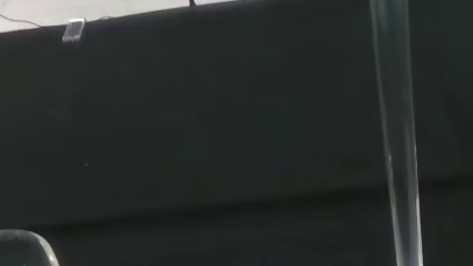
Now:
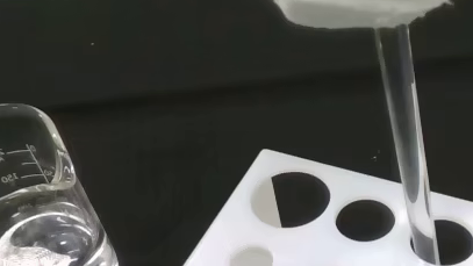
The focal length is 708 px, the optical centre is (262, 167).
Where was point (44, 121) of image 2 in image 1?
[42, 245]
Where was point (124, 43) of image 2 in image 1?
[117, 164]
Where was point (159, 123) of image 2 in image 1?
[148, 240]
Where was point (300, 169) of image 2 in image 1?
out of view
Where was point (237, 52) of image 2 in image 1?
[222, 173]
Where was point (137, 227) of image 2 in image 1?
out of view
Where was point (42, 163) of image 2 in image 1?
out of view
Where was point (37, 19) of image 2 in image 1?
[36, 140]
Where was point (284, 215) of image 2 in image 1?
out of view
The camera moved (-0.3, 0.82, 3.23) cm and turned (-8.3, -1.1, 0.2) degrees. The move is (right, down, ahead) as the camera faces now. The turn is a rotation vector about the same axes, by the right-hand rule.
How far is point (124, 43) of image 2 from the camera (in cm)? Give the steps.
Same point in image 1: (117, 164)
Lens distortion: small
With the camera's turn undone = (117, 164) rotated by (8.3, 1.1, -0.2) degrees = (129, 61)
Parallax in y = 61 - 43 = 18 px
Pixels from centre = 61 - 167 = -106 px
Depth = (focal length × move down - pixels from centre × move ahead) / parallax = (708 × 0.82 - (-106) × 3.23) / 18 = (580.56 - (-342.38)) / 18 = 922.94 / 18 = 51.3 cm
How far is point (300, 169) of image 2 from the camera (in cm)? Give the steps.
Same point in image 1: out of view, so can't triangulate
Estimated depth ≈ 28.4 cm
